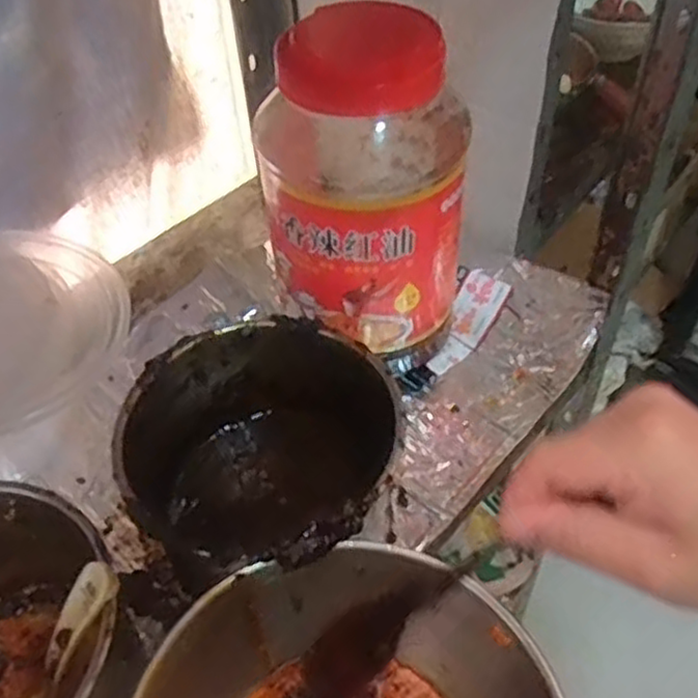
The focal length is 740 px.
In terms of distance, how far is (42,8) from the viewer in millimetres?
512

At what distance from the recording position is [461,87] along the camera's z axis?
22.82 inches

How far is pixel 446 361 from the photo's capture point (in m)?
0.567

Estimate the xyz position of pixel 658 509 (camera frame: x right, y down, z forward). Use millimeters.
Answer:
(113, 59, 271)

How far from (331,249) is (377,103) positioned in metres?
0.091

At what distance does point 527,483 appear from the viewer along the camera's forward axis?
29.2 centimetres

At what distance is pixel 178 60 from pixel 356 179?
191 mm

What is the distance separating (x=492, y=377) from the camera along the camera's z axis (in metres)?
0.560

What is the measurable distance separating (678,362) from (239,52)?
1.084m

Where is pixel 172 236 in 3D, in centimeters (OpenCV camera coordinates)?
(-16.3, -10.4, 68.4)

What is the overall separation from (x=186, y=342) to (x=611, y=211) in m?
0.324

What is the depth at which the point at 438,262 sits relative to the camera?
0.506 m

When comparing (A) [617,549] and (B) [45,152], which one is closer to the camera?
(A) [617,549]

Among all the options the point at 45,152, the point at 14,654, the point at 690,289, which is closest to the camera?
the point at 14,654

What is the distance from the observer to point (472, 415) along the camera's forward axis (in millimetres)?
532

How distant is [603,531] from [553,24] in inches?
14.20

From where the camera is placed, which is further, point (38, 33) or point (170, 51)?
point (170, 51)

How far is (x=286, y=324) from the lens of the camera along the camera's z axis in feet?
1.461

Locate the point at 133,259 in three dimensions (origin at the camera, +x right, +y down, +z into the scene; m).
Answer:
(-0.195, -0.080, 0.666)

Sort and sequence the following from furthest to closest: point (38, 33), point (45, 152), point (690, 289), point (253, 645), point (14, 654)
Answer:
point (690, 289) > point (45, 152) > point (38, 33) > point (14, 654) > point (253, 645)

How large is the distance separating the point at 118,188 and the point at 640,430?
1.653ft

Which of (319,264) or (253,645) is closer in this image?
(253,645)

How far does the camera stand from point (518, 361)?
22.33 inches
